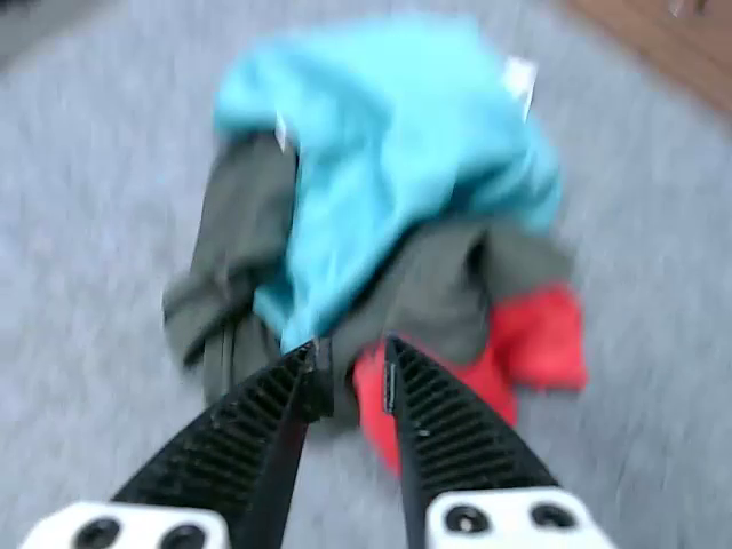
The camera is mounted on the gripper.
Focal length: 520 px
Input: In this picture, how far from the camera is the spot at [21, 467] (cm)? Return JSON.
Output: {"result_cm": 32.0}
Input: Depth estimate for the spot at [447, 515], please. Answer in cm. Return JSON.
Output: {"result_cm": 7.4}
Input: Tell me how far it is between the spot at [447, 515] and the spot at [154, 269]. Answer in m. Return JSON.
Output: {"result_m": 0.305}
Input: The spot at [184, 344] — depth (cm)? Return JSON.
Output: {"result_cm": 31.9}
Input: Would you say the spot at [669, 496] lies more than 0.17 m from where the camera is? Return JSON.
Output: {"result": true}
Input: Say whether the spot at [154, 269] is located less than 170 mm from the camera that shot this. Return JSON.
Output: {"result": false}
